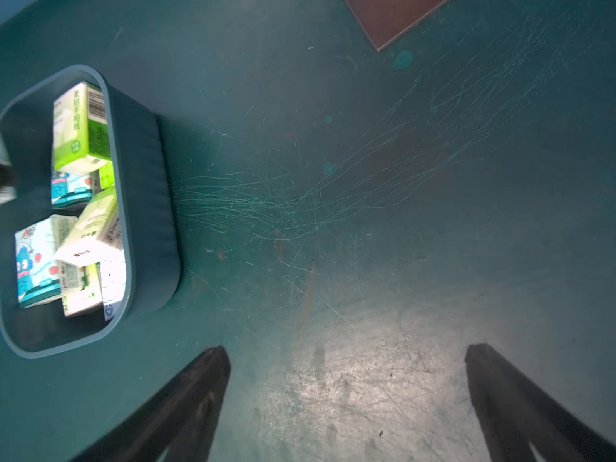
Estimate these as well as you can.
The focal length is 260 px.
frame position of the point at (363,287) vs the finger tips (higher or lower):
higher
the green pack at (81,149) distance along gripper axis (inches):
7.4
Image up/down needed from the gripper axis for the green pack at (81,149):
up
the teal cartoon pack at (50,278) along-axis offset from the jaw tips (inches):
5.3
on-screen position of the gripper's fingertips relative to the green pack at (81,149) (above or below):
below
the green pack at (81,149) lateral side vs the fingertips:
left
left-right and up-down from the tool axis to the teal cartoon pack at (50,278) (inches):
left: 11.1 / down: 2.8
